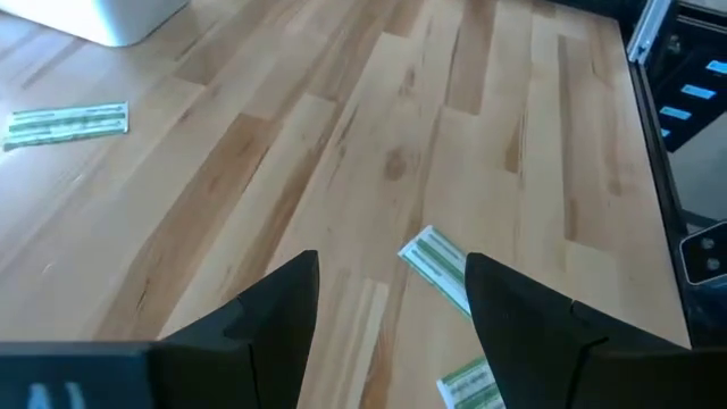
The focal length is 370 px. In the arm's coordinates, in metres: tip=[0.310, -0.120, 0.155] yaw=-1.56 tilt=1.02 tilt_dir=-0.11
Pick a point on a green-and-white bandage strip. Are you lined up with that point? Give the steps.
Green-and-white bandage strip: pixel (468, 386)
Spot straight below the gripper: (336, 384)
Error right in the image: about 0.085 m
Error up in the image: about 0.001 m
Image right, in the arm's axes = (cos(yaw), sin(yaw)) = (cos(-1.56), sin(-1.56)) = (0.011, -1.000)
Image up, in the arm's axes = (-sin(yaw), cos(yaw)) = (1.000, 0.011)
Move = error right * image right + error up * image up = 0.085 * (0.011, -1.000) + 0.001 * (1.000, 0.011) = (0.002, -0.085) m
Goal = tip + move = (0.310, -0.120) + (0.002, -0.085) = (0.312, -0.205) m
Length of the move = sqrt(0.002^2 + (-0.085)^2) = 0.085 m
Lined up (within 0.02 m)? 0.085 >= 0.02, so no
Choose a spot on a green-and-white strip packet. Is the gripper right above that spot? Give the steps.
Green-and-white strip packet: pixel (39, 126)
Spot straight below the gripper: (336, 384)
Error right in the image: about -0.256 m
Error up in the image: about 0.184 m
Image right, in the arm's axes = (cos(yaw), sin(yaw)) = (cos(-1.56), sin(-1.56)) = (0.011, -1.000)
Image up, in the arm's axes = (-sin(yaw), cos(yaw)) = (1.000, 0.011)
Move = error right * image right + error up * image up = -0.256 * (0.011, -1.000) + 0.184 * (1.000, 0.011) = (0.181, 0.258) m
Goal = tip + move = (0.310, -0.120) + (0.181, 0.258) = (0.491, 0.138) m
Length of the move = sqrt(0.181^2 + 0.258^2) = 0.315 m
Lined up (within 0.02 m)? 0.315 >= 0.02, so no
